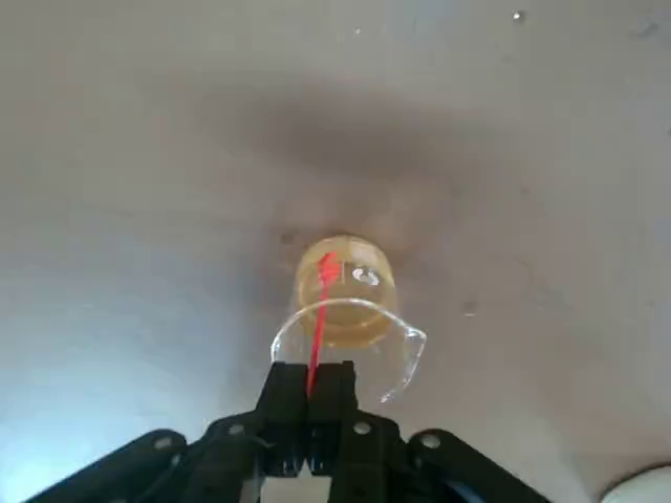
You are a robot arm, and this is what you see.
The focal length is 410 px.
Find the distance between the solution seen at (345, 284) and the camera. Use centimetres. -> 23.3 centimeters
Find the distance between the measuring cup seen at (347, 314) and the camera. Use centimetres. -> 26.7 centimeters
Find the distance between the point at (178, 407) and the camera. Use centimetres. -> 37.5 centimeters
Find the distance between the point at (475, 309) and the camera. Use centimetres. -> 31.4 centimeters
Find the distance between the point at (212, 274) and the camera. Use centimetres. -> 30.7 centimeters
